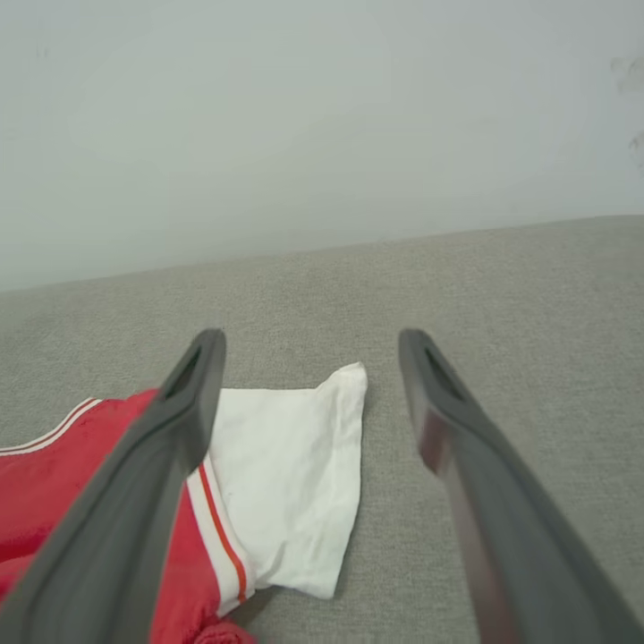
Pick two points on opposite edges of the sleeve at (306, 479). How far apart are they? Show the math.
Physical size ≈ 8.9 cm
Endpoints: (213, 473), (361, 484)
Apparent size = √((361 - 213)² + (484 - 473)²) = 148 px
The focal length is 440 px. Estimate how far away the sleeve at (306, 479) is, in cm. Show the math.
Depth = focal length · physical size / apparent size = 440 · 8.9 / 148 = 26.5 cm
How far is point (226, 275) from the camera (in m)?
0.475
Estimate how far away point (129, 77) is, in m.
0.563
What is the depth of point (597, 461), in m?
0.239
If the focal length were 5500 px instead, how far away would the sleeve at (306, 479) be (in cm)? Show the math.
Depth = focal length · physical size / apparent size = 5500 · 8.9 / 148 = 330.7 cm
